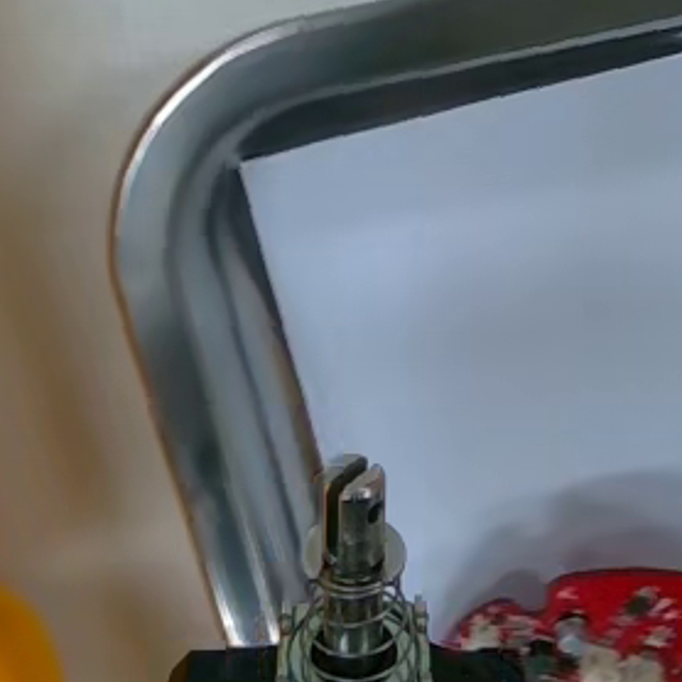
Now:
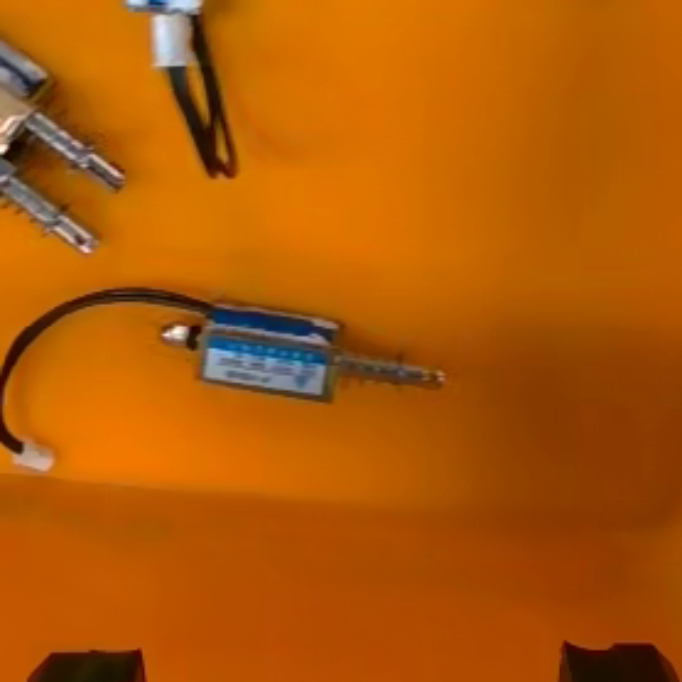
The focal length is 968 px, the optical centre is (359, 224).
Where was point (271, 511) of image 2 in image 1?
out of view
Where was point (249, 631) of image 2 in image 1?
out of view
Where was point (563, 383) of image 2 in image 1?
out of view
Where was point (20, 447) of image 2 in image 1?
out of view
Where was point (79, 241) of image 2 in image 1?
out of view
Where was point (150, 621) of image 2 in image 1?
out of view
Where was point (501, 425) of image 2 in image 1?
out of view
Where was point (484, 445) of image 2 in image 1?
out of view
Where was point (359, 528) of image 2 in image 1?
out of view
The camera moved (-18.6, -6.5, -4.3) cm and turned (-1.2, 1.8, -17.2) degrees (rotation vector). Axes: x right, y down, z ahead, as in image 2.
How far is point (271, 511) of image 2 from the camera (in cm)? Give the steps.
In image 1: out of view, so can't triangulate
Depth: about 23.0 cm
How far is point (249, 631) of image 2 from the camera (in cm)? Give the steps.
In image 1: out of view, so can't triangulate
Depth: about 19.7 cm
